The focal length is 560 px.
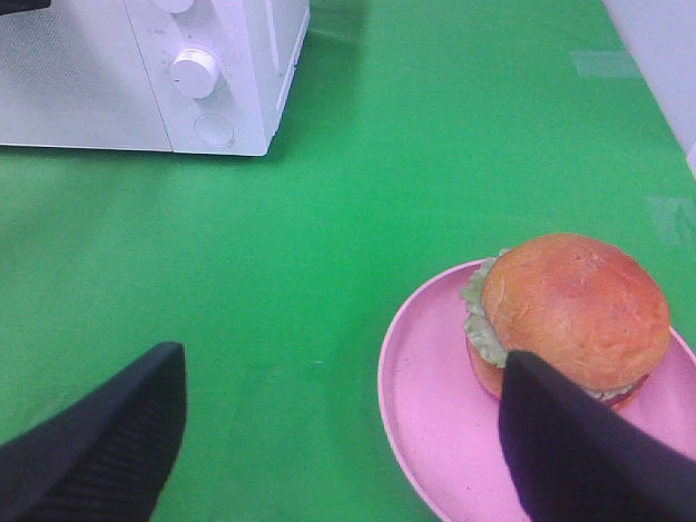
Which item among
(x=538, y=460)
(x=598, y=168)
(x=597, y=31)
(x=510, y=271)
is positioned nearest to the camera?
(x=538, y=460)

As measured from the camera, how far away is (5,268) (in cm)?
45.2

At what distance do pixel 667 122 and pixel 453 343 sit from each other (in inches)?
14.02

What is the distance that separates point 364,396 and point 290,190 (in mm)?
211

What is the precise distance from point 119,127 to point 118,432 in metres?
0.472

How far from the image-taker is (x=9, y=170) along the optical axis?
0.527 meters

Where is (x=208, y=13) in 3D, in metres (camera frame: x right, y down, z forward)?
(-0.104, -0.185, 0.414)

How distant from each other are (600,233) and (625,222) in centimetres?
2.7

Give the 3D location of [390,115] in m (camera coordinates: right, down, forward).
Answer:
(0.044, -0.152, 0.577)

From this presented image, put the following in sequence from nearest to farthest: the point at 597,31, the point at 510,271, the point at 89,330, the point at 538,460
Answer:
the point at 538,460 → the point at 510,271 → the point at 89,330 → the point at 597,31

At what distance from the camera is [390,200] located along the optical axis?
0.498 m

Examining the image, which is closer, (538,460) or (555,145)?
(538,460)

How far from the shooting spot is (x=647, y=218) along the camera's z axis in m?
0.481

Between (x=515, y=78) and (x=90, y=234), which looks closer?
(x=90, y=234)

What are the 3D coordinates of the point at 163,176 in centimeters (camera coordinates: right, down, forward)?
(-17.3, -7.9, 52.1)

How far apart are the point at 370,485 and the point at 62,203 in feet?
1.186

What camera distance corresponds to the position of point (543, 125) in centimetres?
56.3

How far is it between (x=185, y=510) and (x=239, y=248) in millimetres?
202

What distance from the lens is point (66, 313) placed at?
0.425m

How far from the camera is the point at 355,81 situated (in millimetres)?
617

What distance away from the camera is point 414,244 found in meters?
0.465

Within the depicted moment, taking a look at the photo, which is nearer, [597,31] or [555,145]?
[555,145]

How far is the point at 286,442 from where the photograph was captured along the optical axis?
14.24 inches
